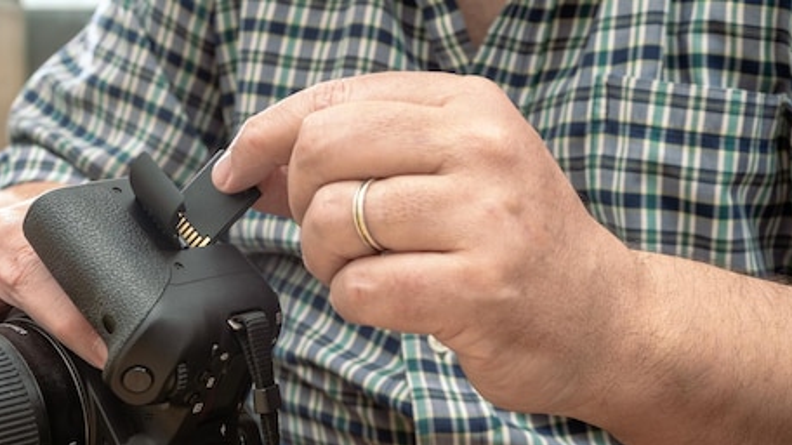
The estimated width of the camera grip is 5 cm.
